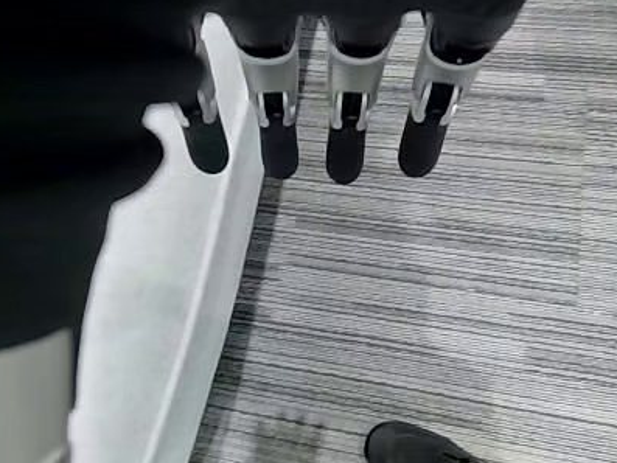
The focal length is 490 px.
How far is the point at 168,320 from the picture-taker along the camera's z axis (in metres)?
0.381

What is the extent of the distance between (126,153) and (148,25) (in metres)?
0.017

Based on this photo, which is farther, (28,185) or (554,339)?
(554,339)

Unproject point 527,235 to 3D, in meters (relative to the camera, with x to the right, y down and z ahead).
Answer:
(0.262, 0.005, 0.589)

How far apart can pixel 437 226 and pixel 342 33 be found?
50.6cm

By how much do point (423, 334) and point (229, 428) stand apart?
0.826 ft

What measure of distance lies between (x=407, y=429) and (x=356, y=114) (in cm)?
43.2

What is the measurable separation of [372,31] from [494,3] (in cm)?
4.1

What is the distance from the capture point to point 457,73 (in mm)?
133

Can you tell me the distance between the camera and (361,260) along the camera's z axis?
1.990 feet

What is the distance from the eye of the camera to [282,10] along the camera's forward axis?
8.0cm

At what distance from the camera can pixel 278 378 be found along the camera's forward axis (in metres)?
0.571

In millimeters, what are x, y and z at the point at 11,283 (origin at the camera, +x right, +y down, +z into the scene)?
(-41, 7, 67)

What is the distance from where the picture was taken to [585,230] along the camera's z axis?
58.2 cm

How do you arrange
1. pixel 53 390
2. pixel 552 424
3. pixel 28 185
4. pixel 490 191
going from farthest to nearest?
pixel 490 191 > pixel 552 424 > pixel 53 390 > pixel 28 185

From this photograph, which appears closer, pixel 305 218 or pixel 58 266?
pixel 58 266

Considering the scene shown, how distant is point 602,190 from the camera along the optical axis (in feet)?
1.955

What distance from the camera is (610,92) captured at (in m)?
0.638

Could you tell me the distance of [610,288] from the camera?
21.88 inches

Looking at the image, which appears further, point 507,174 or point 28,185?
point 507,174

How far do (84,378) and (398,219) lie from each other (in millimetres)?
398

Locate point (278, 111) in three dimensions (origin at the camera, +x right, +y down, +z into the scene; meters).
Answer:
(-0.010, -0.039, 0.162)

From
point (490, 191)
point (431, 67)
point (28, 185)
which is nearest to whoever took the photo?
point (28, 185)
